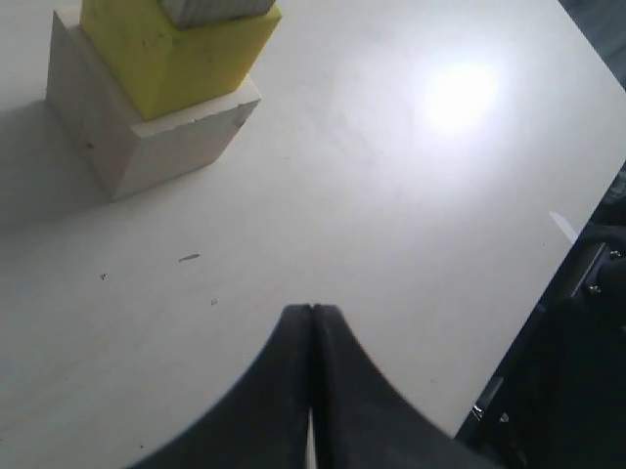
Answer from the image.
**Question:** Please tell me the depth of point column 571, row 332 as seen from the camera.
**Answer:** About 17.5 inches.

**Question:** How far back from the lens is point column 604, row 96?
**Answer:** About 28.2 inches.

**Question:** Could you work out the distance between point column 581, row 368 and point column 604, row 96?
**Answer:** About 18.1 inches.

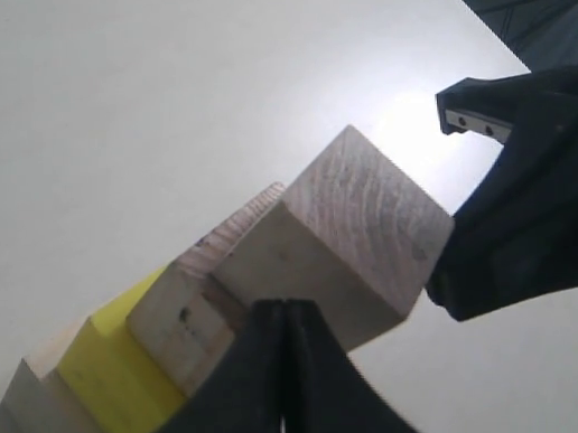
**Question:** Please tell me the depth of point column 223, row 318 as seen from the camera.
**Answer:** About 5.6 inches.

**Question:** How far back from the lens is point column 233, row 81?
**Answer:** About 18.4 inches.

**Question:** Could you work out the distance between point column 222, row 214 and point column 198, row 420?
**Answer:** About 12.8 inches.

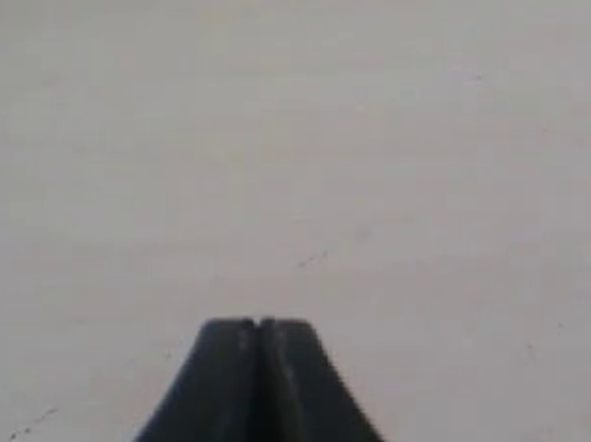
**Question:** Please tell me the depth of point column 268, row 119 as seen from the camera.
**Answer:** About 17.9 inches.

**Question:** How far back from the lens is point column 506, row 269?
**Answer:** About 14.7 inches.

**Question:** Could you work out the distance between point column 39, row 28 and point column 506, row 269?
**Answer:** About 12.1 inches.

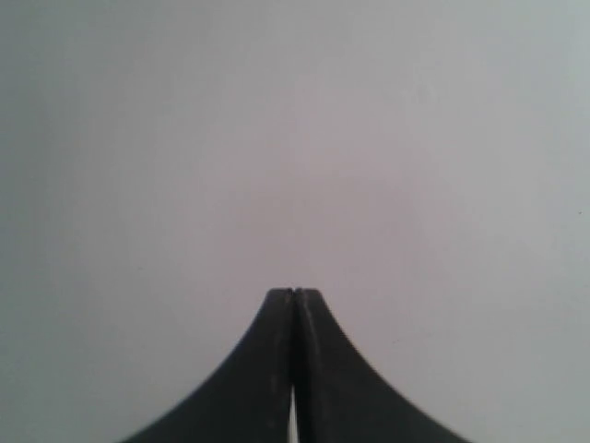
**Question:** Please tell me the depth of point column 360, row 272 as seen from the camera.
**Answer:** About 22.0 inches.

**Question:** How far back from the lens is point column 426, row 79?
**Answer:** About 23.0 inches.

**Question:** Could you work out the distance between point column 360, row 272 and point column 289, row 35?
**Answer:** About 12.4 inches.

